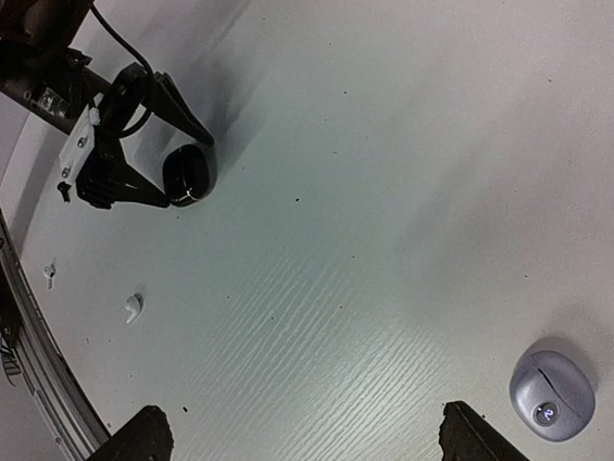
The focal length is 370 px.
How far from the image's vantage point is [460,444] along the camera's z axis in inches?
3.06

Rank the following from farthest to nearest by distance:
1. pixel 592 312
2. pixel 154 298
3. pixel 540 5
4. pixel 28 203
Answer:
pixel 28 203 → pixel 154 298 → pixel 540 5 → pixel 592 312

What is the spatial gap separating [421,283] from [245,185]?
0.529ft

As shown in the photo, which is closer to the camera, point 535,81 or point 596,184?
point 596,184

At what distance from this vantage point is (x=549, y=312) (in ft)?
0.67

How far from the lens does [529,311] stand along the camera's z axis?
8.25 inches

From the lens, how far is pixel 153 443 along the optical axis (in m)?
0.08

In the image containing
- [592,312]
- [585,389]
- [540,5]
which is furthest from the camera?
[540,5]

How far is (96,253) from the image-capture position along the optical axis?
1.266 feet

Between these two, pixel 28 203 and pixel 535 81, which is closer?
pixel 535 81

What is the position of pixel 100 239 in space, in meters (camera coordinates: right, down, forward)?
(-0.237, 0.010, 0.385)

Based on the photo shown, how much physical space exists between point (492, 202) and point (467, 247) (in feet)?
0.11

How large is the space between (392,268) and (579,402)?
155mm

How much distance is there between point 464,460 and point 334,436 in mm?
205

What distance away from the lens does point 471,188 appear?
23.4 cm

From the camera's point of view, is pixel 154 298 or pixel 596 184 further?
pixel 154 298

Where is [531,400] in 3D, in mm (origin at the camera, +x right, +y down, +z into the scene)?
(136, 102, 181)

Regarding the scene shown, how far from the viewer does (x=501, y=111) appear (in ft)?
0.75

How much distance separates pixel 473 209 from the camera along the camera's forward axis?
0.23 metres

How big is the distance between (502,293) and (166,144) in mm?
326

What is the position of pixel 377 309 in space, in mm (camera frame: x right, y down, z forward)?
(49, 54, 252)

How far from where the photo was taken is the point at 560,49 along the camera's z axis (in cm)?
21.2

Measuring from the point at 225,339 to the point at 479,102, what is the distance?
0.893ft
